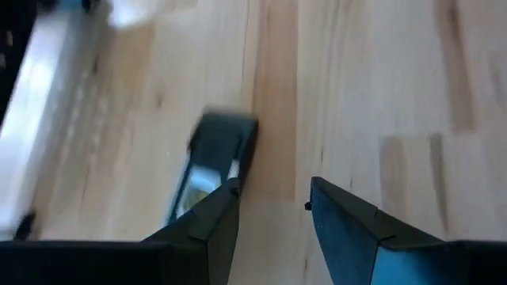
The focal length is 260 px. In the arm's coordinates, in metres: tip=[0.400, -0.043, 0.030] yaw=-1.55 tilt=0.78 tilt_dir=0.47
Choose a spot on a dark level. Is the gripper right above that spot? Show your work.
Dark level: at (211, 161)
Where the gripper would land: (299, 199)
Error right in the image ≈ -0.048 m
Error up in the image ≈ 0.022 m
Image right, in the arm's axes = (cos(yaw), sin(yaw)) = (cos(-1.55), sin(-1.55)) = (0.021, -1.000)
Image up, in the arm's axes = (-sin(yaw), cos(yaw)) = (1.000, 0.021)
Move = error right × image right + error up × image up = -0.048 × (0.021, -1.000) + 0.022 × (1.000, 0.021) = (0.021, 0.048) m
New position = tip + move = (0.400, -0.043) + (0.021, 0.048) = (0.421, 0.005) m
Distance to move = √(0.021² + 0.048²) = 0.052 m
Lined up (within 0.02 m)? 0.052 ≥ 0.02, so no
